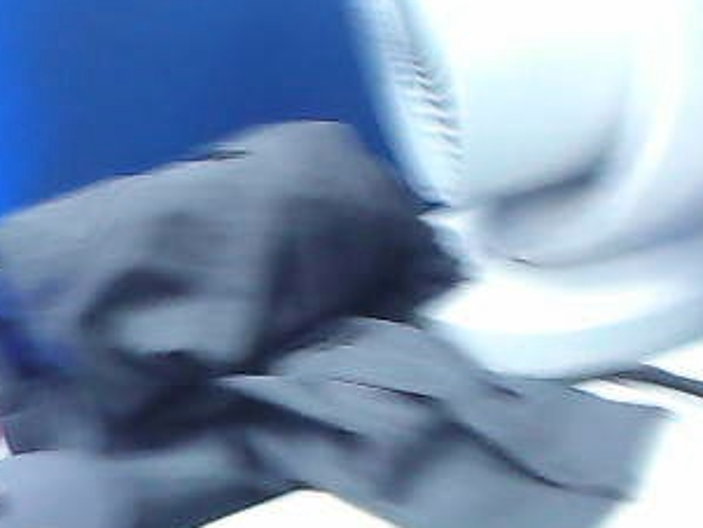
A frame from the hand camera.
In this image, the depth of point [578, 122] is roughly 52 cm.
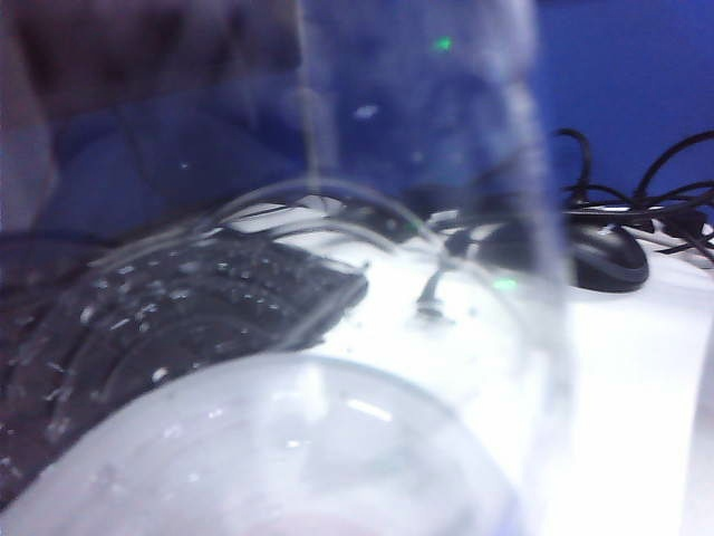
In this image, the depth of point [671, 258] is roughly 35 cm.
